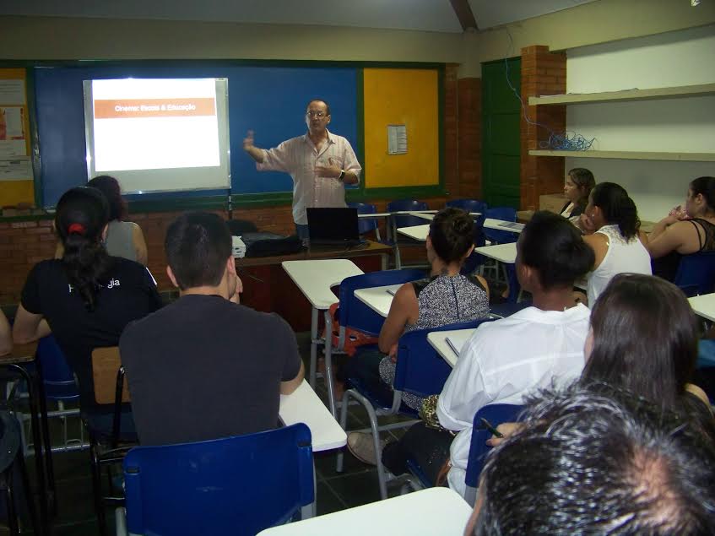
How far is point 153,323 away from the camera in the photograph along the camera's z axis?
5.62 feet

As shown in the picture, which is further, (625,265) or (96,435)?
(625,265)

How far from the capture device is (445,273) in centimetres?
279

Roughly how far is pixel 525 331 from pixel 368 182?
19.2 ft

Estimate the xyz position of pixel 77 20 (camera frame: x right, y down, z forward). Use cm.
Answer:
(-250, -221, 634)

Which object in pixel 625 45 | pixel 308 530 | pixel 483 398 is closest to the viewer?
pixel 308 530

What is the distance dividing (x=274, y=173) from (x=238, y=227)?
179cm

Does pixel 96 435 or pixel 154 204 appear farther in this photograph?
pixel 154 204

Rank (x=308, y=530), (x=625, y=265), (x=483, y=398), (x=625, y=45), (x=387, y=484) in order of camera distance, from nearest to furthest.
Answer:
1. (x=308, y=530)
2. (x=483, y=398)
3. (x=387, y=484)
4. (x=625, y=265)
5. (x=625, y=45)

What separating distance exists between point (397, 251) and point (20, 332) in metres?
4.00

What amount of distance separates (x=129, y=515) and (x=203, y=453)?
0.22 meters

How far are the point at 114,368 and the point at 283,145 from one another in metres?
3.80

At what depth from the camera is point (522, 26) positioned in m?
7.12

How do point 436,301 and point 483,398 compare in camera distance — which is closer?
point 483,398

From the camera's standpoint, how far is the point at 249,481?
159 centimetres

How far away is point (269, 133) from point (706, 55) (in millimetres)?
3944

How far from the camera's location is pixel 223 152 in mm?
6914

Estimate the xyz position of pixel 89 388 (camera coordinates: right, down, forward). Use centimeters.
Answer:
(-93, 42, 246)

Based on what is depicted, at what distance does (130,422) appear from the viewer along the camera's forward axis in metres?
2.45

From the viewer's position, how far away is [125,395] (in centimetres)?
241

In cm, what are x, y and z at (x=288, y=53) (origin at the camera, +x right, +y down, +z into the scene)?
(-69, -214, 709)

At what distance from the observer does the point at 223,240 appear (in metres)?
1.91

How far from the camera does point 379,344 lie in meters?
2.84
